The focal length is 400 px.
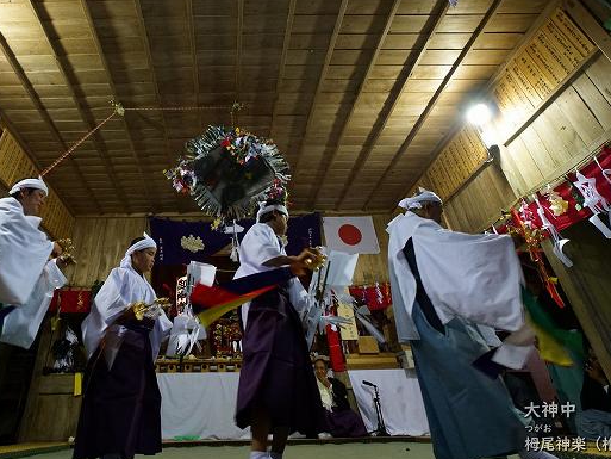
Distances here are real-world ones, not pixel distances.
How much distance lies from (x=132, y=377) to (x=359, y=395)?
5154mm

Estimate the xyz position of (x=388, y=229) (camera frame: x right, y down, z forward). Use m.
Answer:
(0.60, 0.00, 3.02)

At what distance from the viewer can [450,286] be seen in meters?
2.38

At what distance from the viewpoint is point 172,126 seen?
641cm

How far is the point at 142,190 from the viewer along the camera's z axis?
8.00m

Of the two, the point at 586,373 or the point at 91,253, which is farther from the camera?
the point at 91,253

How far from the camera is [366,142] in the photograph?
290 inches

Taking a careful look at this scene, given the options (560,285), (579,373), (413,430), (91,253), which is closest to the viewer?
(579,373)

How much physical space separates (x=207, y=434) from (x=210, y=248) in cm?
341

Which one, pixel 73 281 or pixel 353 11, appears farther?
pixel 73 281

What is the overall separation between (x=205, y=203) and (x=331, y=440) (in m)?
3.97

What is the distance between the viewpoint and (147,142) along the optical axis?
671cm

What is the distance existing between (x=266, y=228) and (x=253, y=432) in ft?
4.04

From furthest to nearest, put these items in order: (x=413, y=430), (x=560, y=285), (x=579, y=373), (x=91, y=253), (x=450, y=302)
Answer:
(x=91, y=253)
(x=413, y=430)
(x=560, y=285)
(x=579, y=373)
(x=450, y=302)

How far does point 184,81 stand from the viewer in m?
5.63

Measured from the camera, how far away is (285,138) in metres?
7.00

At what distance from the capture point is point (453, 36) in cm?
544

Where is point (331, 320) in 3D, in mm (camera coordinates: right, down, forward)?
(164, 621, 2778)

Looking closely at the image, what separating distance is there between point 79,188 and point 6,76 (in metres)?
2.91

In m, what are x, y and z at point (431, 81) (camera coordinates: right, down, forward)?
(1.86, -2.22, 6.14)

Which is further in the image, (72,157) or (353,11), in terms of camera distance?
(72,157)

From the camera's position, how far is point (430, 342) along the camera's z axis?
8.31 ft

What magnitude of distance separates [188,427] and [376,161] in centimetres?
576
